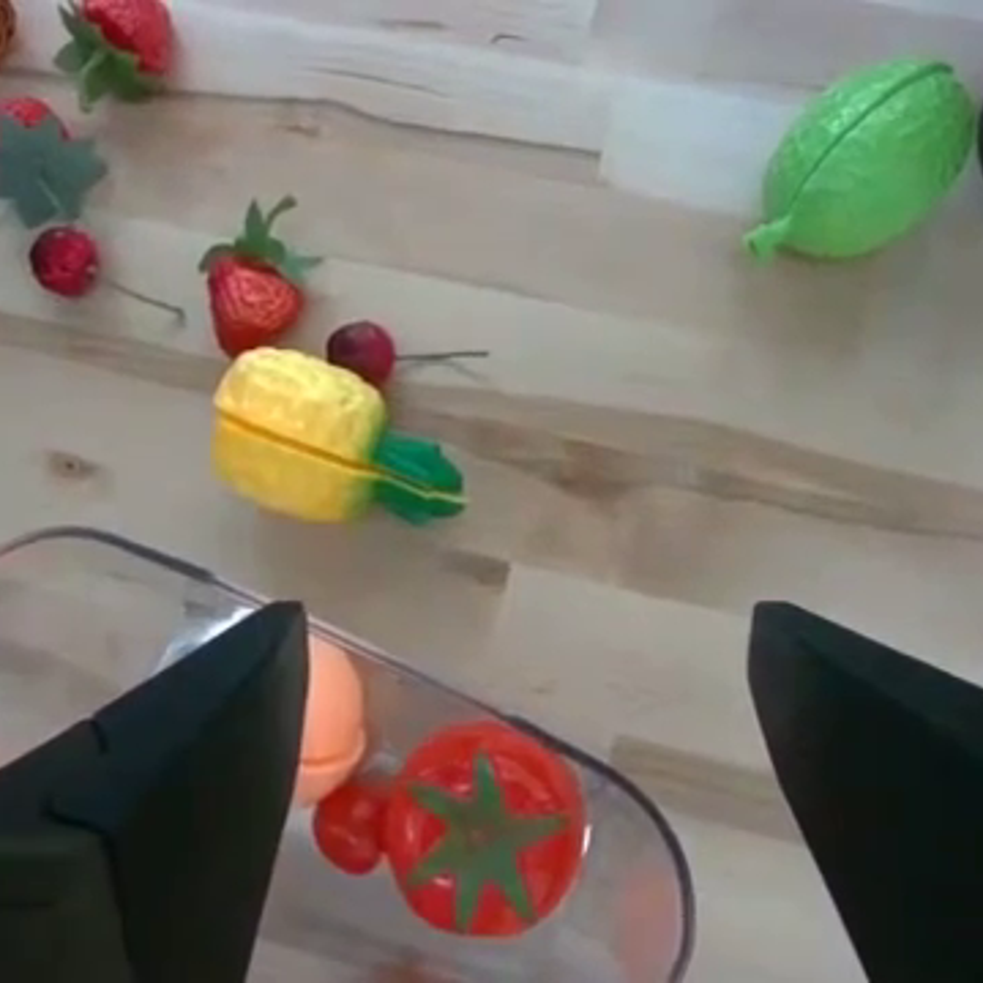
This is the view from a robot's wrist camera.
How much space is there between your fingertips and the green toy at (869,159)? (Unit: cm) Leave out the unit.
21.1

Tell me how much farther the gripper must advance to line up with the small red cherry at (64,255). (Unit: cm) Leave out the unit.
21.2

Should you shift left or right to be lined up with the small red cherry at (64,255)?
left

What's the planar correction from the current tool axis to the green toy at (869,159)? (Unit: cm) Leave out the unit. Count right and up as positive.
10.5, 5.5

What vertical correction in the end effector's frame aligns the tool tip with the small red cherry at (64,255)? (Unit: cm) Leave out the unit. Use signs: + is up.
2.4

